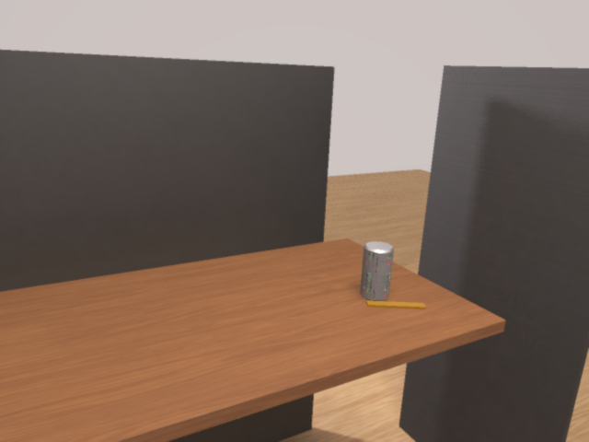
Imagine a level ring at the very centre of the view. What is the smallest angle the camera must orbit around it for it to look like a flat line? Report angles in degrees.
17
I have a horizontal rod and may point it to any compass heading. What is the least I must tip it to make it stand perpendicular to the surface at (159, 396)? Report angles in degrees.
90
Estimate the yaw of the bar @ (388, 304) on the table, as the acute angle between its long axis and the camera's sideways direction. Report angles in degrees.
0
